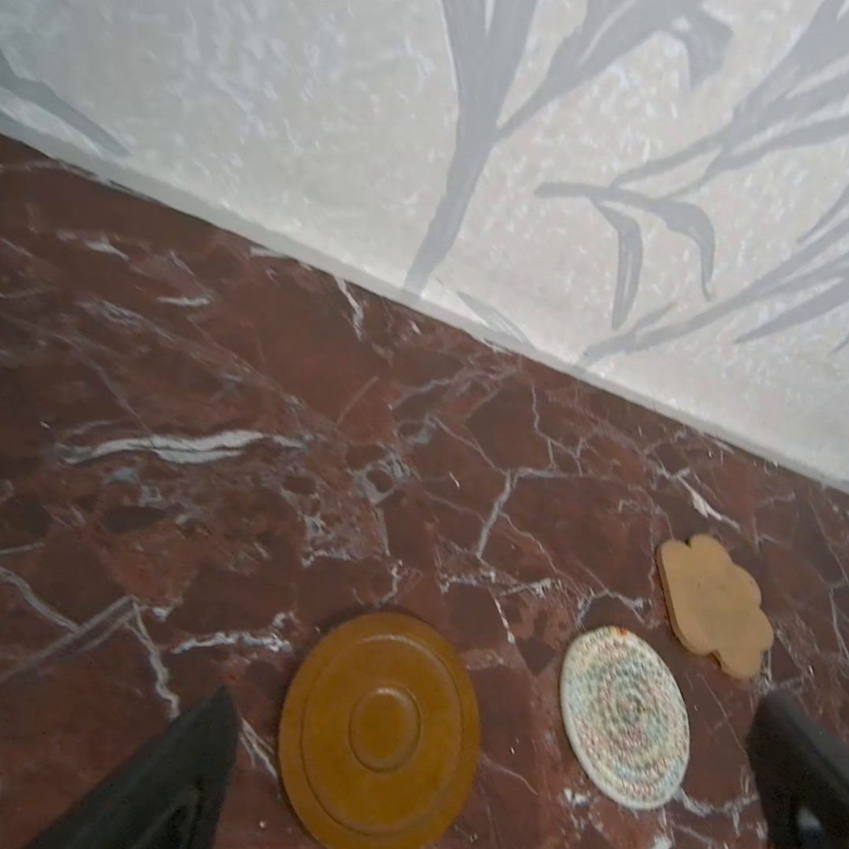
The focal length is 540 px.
Operator: In order to align with the amber-brown coaster at 379,709, should the arm translate left or right?
Robot: Left
Operator: can u tell if the woven round at 622,699 is left or right of gripper
Robot: Right
Operator: Given the gripper's current pointing direction, how far ahead of the fingertips is the amber-brown coaster at 379,709?
Robot: About 13.2cm
